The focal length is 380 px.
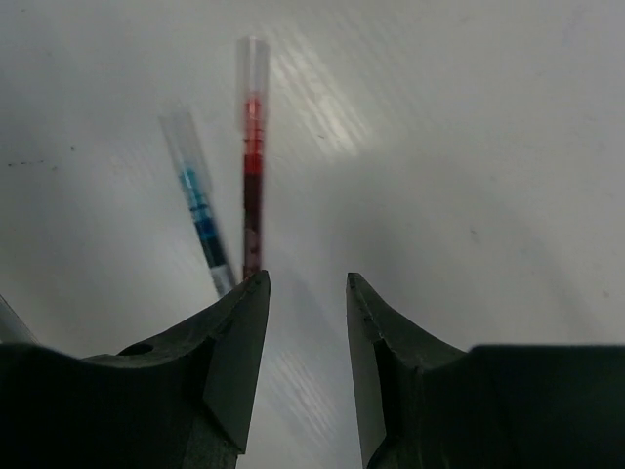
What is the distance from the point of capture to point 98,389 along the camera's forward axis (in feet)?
0.143

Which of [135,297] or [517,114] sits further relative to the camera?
[135,297]

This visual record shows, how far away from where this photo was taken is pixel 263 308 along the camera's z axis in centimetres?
13.8

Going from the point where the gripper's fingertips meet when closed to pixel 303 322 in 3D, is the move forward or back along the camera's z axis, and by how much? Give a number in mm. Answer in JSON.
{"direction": "forward", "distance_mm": 61}

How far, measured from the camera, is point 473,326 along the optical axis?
0.206 meters

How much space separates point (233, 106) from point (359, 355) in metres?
0.146

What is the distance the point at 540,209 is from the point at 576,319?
64 millimetres

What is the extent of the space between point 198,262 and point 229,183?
1.81 inches

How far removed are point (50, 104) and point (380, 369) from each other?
0.220 metres

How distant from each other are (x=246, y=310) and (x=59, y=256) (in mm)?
160

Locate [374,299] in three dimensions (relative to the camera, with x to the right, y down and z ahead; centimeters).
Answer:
(1.5, 2.0, 11.1)

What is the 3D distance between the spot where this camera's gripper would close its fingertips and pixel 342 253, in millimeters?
57

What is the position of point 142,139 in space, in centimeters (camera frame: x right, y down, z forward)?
(-9.3, -4.8, 19.7)

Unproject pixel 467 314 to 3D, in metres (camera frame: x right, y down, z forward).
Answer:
(0.078, 0.044, 0.205)

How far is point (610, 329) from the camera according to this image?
0.668ft

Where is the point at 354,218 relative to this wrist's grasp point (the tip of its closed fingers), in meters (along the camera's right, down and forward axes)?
(0.023, -0.026, 0.051)

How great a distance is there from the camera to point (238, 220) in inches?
7.94

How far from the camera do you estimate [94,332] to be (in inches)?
8.49

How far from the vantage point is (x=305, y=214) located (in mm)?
200

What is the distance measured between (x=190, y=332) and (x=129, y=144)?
14.9 centimetres

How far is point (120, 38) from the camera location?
19.1 cm

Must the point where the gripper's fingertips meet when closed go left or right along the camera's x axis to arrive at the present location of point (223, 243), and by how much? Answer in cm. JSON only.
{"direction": "left", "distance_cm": 4.6}

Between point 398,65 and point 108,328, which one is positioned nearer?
point 398,65

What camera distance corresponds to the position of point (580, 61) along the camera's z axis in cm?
18.5
